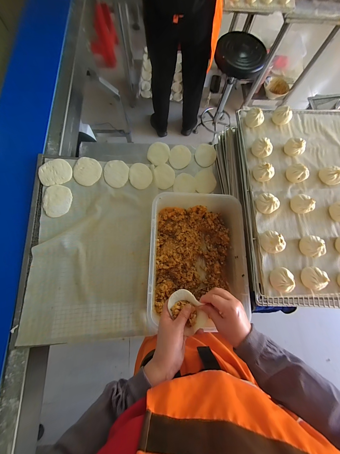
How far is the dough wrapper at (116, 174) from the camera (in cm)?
66.2
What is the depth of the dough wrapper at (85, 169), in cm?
63.8
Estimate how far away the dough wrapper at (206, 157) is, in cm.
72.9
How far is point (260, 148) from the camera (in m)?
0.53
